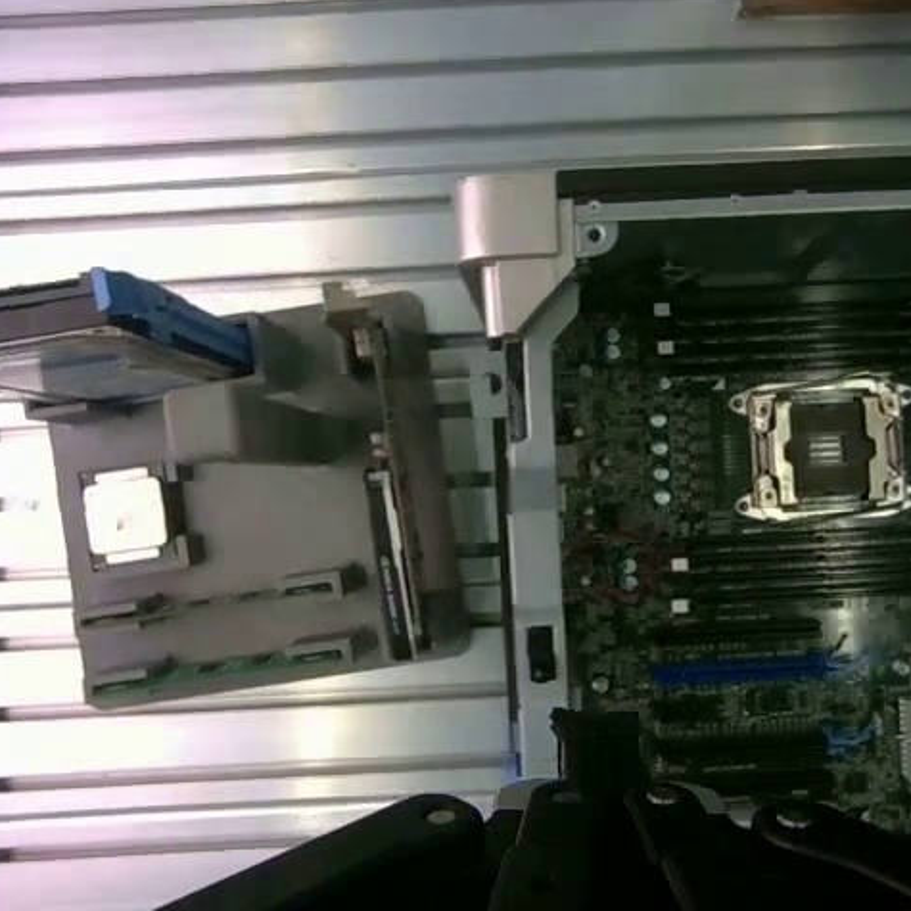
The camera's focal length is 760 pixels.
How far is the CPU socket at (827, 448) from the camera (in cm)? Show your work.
Actual size ≈ 8.2 cm
Endpoints: (752, 454), (901, 443)
Apparent size = √((901 - 752)² + (454 - 443)²) = 149 px
Depth = focal length · actual size / apparent size = 760 · 8.2 / 149 = 41.8 cm
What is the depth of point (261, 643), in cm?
41.9
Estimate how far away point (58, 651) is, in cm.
42.8
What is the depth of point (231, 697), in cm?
42.6
